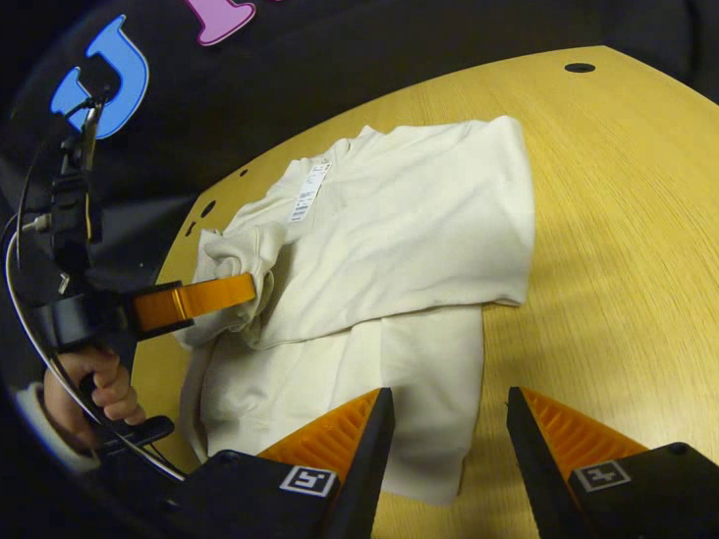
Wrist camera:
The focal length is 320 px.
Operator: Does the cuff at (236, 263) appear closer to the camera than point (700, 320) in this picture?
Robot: no
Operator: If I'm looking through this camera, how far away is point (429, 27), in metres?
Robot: about 0.406 m
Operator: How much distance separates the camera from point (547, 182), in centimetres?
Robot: about 24.0 cm
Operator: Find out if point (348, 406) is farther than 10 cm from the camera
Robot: yes
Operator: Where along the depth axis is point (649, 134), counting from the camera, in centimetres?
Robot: about 19.7 cm
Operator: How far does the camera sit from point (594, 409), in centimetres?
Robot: about 12.7 cm
